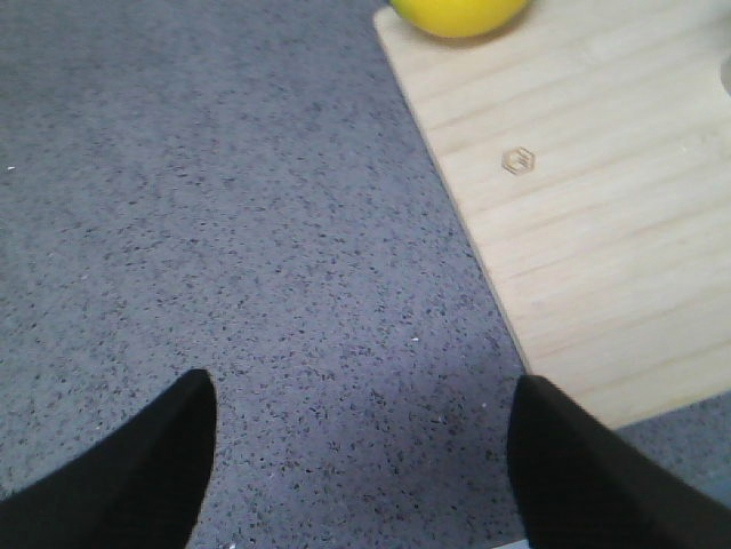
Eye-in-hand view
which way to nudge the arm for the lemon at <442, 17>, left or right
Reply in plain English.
In the photo, the lemon at <442, 17> is found to the right of the gripper.
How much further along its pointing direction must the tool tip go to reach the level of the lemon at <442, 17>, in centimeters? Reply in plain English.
Only counting the approach direction, the lemon at <442, 17> is forward of the fingertip plane by 24.3 centimeters.
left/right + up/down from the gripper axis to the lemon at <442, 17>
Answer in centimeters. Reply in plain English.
To center the lemon at <442, 17> on the tool axis, the gripper moves 4.6 centimeters right and 8.3 centimeters up.
